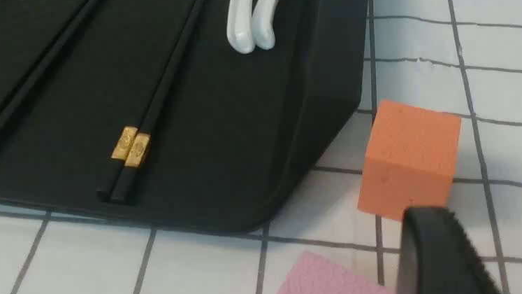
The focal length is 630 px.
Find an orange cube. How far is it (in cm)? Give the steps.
Position in the image: (411, 159)
Edge pixels: (398, 220), (422, 108)
Span in pixels = sqrt((422 - 398)**2 + (220 - 108)**2) = 115 px
Physical span ~ 4.8 cm
Distance = focal length * physical span / span in pixels = 630 * 4.8 / 115 = 26.3 cm
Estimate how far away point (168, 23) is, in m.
0.383
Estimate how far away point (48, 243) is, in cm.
27.9
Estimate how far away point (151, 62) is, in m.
0.357
